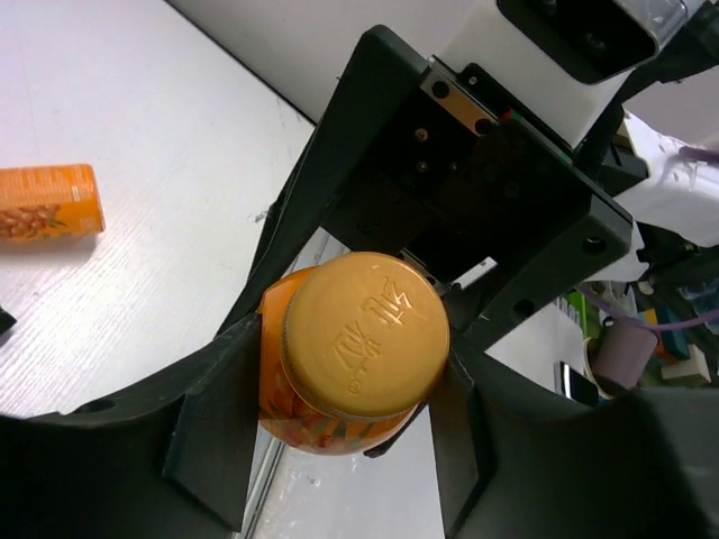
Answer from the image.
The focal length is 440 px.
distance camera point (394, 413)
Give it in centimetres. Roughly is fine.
11 centimetres
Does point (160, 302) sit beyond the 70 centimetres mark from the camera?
no
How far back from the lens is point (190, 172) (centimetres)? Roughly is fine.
52 centimetres
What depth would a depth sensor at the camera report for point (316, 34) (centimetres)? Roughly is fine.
63 centimetres
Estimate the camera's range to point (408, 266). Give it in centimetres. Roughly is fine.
12 centimetres
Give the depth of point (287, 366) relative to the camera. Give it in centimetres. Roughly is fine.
11 centimetres
